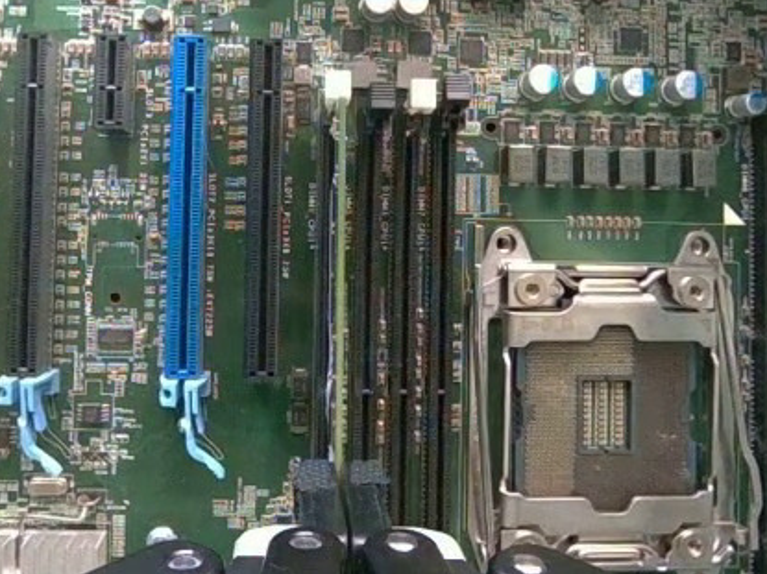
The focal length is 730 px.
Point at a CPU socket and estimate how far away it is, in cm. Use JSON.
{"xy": [605, 390], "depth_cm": 20.1}
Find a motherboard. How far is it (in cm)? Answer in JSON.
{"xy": [189, 196], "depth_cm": 19.3}
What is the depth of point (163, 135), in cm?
20.1
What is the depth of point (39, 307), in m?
0.19
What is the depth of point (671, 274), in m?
0.20
